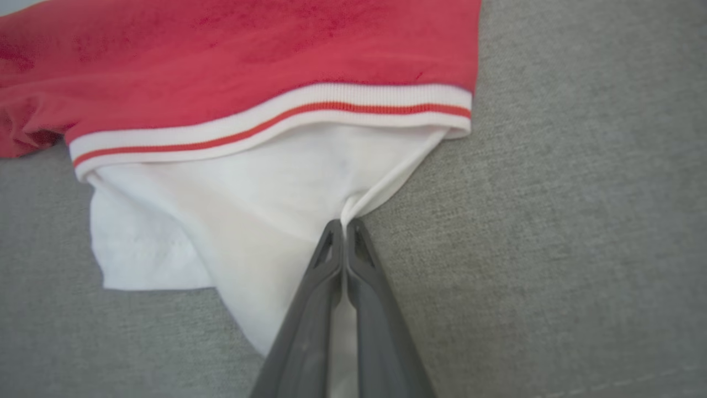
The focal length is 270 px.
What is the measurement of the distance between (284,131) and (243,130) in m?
0.019

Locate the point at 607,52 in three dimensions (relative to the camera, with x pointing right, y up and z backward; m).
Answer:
(0.092, 0.061, -0.092)

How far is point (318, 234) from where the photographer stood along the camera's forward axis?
10.2 cm

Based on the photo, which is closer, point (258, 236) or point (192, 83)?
point (258, 236)

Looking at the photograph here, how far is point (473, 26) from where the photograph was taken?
10.4 cm

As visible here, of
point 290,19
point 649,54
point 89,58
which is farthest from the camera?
point 89,58

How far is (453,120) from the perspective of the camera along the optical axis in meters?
0.097

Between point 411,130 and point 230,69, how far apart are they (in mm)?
88

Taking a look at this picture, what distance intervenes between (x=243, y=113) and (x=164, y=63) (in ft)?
0.198

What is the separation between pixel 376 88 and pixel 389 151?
2.7 centimetres

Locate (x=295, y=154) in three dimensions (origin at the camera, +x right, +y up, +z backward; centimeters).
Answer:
(-2.4, 2.7, -10.9)

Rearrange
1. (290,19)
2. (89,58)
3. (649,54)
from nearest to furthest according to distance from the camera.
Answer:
(649,54)
(290,19)
(89,58)

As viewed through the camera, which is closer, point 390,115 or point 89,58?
point 390,115

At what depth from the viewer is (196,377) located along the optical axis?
0.324 ft

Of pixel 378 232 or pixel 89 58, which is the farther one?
pixel 89 58

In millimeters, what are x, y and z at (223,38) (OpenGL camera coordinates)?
(-64, 89, -129)

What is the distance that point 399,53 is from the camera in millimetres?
108

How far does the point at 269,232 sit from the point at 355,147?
0.152ft

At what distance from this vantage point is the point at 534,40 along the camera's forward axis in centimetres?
9.7

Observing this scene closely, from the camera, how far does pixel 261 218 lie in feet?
0.349

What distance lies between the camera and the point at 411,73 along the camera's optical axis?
4.14 inches

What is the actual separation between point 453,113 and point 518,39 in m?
0.038

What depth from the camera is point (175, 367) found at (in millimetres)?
101
